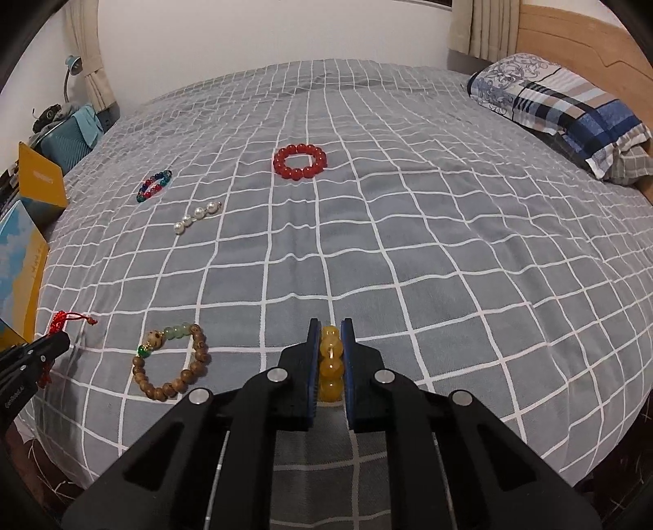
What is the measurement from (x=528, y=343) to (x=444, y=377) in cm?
6.8

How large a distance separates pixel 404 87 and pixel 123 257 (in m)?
0.908

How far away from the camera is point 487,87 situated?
0.563 metres

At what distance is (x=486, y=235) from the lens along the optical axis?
20.5cm

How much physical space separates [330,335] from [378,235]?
0.118m

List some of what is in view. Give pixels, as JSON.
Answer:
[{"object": "wooden headboard", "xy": [580, 33]}, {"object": "red bead bracelet", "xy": [300, 162]}, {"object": "yellow bead bracelet", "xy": [330, 363]}, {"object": "short pearl string", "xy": [197, 216]}, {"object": "plaid pillow", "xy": [571, 111]}]

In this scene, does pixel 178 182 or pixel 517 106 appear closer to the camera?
pixel 178 182

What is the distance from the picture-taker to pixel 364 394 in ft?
0.224

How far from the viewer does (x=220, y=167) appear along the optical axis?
304 mm

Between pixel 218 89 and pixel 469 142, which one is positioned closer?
pixel 469 142

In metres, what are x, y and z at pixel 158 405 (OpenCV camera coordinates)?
(-0.103, 0.082, 0.104)

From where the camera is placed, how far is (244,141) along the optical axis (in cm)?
36.4

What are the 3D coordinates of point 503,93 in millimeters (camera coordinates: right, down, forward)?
(524, -531, 504)

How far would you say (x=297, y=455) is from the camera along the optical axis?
99 mm

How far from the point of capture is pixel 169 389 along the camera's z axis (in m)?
0.108

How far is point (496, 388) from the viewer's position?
11.1cm

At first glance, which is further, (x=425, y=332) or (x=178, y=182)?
(x=178, y=182)

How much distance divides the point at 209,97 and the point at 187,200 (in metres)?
0.786
